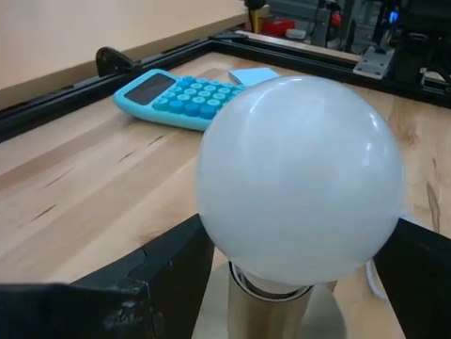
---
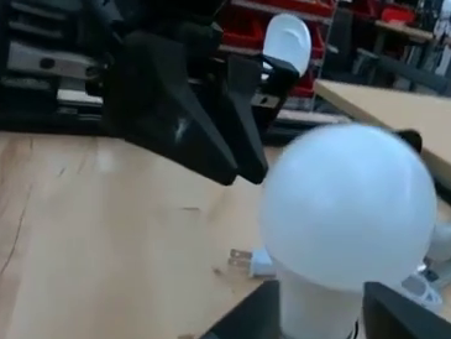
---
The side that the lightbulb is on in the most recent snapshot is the right.
